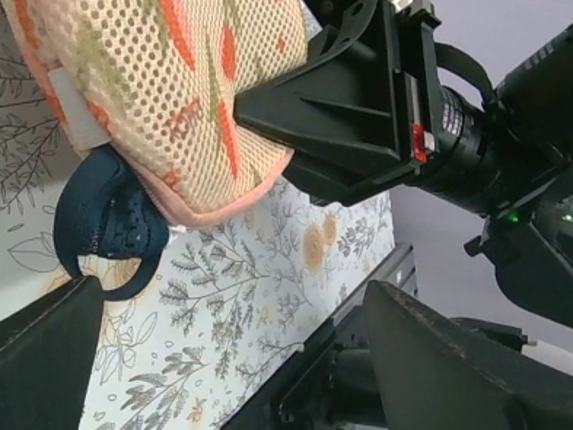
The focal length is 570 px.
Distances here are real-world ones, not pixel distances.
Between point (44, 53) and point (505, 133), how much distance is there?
0.852 feet

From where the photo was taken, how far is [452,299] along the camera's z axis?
2.411 ft

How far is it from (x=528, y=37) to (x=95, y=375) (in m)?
0.562

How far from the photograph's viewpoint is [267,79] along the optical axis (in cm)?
25.1

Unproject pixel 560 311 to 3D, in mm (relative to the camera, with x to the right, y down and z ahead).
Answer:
(157, 55, 341)

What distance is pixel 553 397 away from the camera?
0.077m

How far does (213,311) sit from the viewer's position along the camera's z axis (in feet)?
1.114

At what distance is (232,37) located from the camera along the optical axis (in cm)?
23.3

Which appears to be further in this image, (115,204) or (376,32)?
(376,32)

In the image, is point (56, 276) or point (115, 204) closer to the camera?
point (115, 204)

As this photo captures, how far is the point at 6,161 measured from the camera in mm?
216

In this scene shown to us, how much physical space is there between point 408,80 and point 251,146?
9.5cm

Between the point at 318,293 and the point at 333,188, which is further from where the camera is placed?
the point at 318,293

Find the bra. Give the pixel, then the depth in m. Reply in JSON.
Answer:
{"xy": [111, 228], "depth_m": 0.167}

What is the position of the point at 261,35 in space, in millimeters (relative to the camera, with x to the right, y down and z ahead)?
(-11, -77, 247)

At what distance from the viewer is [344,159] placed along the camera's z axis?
0.261m

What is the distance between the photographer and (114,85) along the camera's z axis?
15.2cm

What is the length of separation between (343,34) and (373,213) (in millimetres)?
350
